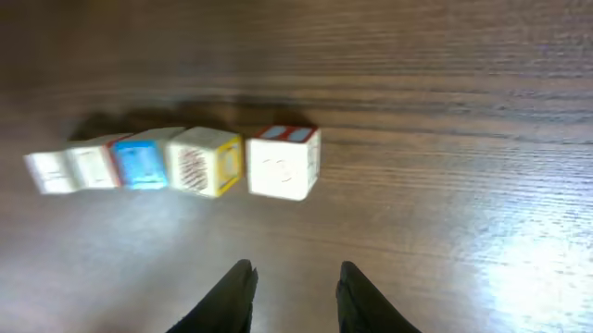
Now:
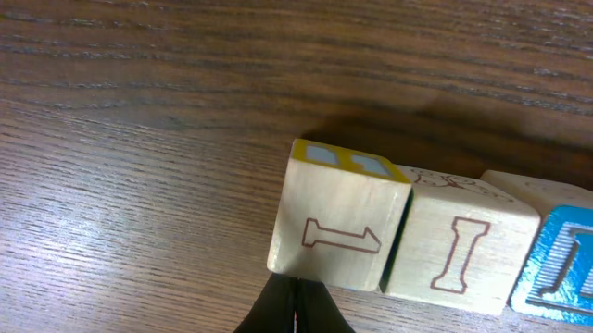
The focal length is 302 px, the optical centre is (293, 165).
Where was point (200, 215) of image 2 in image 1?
hidden
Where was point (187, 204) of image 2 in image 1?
hidden
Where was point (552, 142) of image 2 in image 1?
[131, 113]
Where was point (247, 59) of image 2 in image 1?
[32, 106]
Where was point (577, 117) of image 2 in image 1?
[132, 101]
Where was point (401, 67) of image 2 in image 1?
[72, 96]
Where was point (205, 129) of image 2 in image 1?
[34, 135]
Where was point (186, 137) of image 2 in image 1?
[31, 140]
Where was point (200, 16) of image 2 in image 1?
[13, 93]
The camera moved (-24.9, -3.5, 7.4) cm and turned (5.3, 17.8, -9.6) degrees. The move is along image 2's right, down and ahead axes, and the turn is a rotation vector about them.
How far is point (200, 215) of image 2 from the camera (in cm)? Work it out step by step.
Same point in image 1: hidden, so can't triangulate
Depth by eye ≈ 11.0 cm
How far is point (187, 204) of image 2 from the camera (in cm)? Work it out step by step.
Same point in image 1: hidden, so can't triangulate
Depth by eye ≈ 10.9 cm
